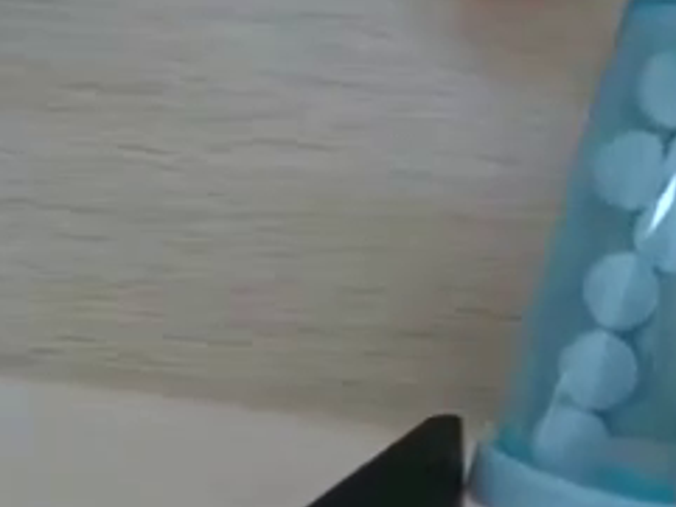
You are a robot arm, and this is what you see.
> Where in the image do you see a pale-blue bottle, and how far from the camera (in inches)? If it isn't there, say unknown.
(626, 270), 4.3 inches
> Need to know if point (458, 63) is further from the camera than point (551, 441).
Yes.
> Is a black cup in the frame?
No.
